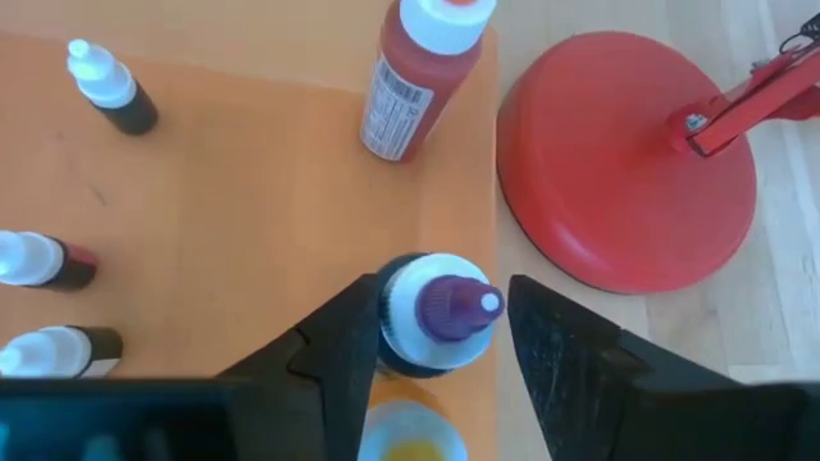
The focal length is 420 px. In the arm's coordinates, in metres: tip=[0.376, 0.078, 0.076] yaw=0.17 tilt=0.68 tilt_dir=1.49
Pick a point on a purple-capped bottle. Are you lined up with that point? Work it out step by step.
Purple-capped bottle: at (447, 311)
Where the gripper would land if lowered straight down: (450, 301)
Offset right in the picture ≈ -0.008 m
Offset up in the picture ≈ -0.006 m
Picture right, in the arm's axes = (cos(yaw), sin(yaw)) = (cos(0.17), sin(0.17)) = (0.986, 0.169)
Picture up, in the arm's axes = (-sin(yaw), cos(yaw)) = (-0.169, 0.986)
Move = offset right * picture right + offset up * picture up = -0.008 * (0.986, 0.169) + (-0.006) * (-0.169, 0.986) = (-0.007, -0.007) m
Target = tip + move = (0.376, 0.078) + (-0.007, -0.007) = (0.369, 0.071) m
Distance to move = sqrt((-0.007)^2 + (-0.007)^2) = 0.010 m
Lined up (within 0.02 m)? 0.010 < 0.02, so yes
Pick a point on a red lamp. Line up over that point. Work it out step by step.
Red lamp: at (629, 167)
Where the gripper would land if lowered straight down: (450, 301)
Offset right in the picture ≈ 0.114 m
Offset up in the picture ≈ 0.078 m
Picture right, in the arm's axes = (cos(yaw), sin(yaw)) = (cos(0.17), sin(0.17)) = (0.986, 0.169)
Picture up, in the arm's axes = (-sin(yaw), cos(yaw)) = (-0.169, 0.986)
Move = offset right * picture right + offset up * picture up = 0.114 * (0.986, 0.169) + 0.078 * (-0.169, 0.986) = (0.099, 0.096) m
Target = tip + move = (0.376, 0.078) + (0.099, 0.096) = (0.475, 0.174) m
Distance to move = sqrt(0.099^2 + 0.096^2) = 0.138 m
Lined up already (within 0.02 m)? 0.138 >= 0.02, so no
